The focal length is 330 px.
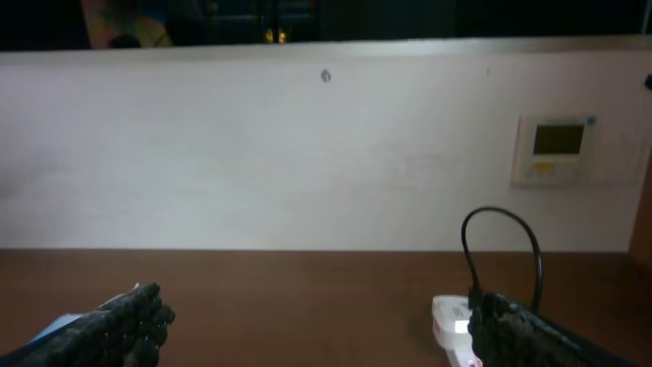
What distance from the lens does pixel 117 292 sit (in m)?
0.537

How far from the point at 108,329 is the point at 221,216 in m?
0.609

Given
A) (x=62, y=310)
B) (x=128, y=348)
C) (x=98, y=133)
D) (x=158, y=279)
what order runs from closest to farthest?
(x=128, y=348) → (x=62, y=310) → (x=158, y=279) → (x=98, y=133)

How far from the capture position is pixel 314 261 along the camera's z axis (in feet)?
2.058

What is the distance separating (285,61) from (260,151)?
0.168 m

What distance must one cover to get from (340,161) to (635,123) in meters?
0.522

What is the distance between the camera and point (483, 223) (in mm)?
641

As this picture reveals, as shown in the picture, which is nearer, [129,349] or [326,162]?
[129,349]

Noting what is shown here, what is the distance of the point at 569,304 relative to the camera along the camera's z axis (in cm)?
48.6

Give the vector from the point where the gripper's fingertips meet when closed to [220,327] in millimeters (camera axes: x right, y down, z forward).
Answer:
(-140, 164, 355)

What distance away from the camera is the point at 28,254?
0.673 meters

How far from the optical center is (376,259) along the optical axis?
24.71 inches

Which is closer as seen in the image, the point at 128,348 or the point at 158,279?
the point at 128,348

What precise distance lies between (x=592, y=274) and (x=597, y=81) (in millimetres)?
333

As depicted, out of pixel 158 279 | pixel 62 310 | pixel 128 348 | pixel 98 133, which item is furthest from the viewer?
pixel 98 133

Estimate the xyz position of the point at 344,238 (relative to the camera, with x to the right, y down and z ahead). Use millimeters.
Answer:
(43, 110, 658)

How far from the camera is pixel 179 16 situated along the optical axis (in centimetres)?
61.3

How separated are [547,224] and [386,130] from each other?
364 mm

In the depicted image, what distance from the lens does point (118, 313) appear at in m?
0.075

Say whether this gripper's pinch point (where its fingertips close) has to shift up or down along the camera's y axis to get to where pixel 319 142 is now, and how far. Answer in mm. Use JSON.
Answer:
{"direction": "up", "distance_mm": 109}

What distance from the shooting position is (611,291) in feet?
1.701

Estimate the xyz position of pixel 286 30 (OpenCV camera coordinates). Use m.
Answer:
(-0.068, -0.285, 0.616)

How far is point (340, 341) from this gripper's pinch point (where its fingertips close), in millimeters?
369

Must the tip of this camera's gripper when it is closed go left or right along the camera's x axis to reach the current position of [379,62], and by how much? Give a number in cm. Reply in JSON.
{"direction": "right", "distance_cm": 9.8}

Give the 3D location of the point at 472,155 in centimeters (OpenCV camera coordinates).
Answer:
(27.4, -4.9, 60.4)

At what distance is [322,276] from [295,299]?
0.076m

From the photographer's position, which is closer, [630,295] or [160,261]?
[630,295]
